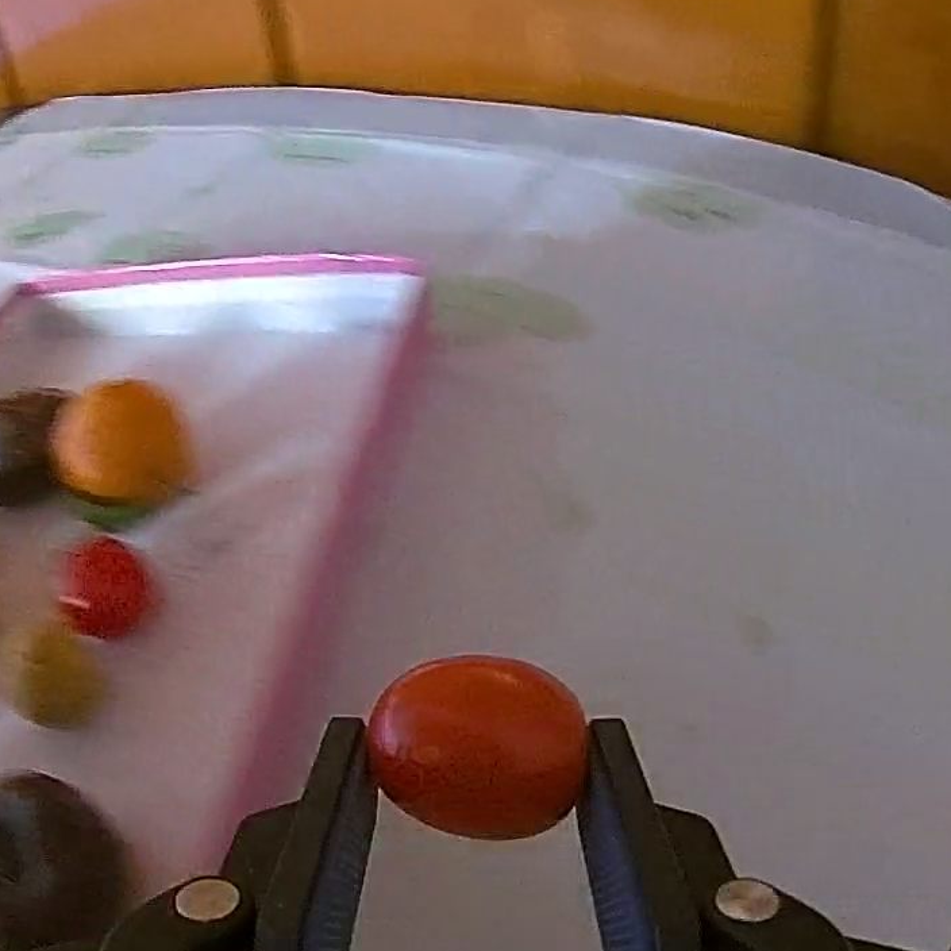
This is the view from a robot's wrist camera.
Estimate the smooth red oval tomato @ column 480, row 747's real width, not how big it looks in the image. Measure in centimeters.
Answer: 3.0
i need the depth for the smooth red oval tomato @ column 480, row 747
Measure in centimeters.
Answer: 10.6
